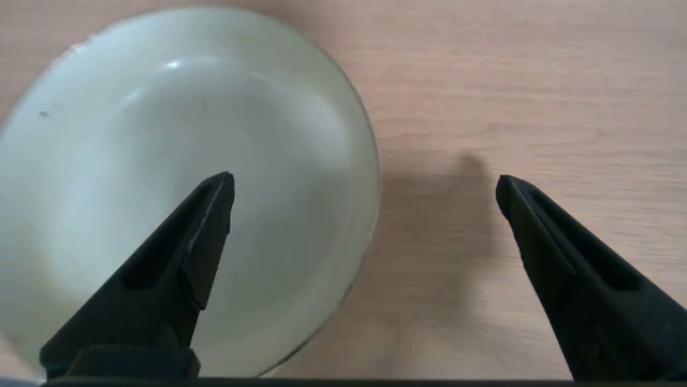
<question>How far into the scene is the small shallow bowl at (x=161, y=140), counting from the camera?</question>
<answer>Somewhere near 15.9 cm.</answer>
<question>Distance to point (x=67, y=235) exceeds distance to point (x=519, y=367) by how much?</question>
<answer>My estimate is 3.1 cm.</answer>
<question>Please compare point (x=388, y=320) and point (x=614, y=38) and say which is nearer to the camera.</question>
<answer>It looks like point (x=388, y=320) is nearer.</answer>
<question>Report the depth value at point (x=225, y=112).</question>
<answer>Roughly 15.8 cm from the viewpoint.</answer>
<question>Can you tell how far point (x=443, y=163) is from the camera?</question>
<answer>Close to 14.7 cm.</answer>
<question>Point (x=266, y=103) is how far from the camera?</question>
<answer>Approximately 15.5 cm.</answer>
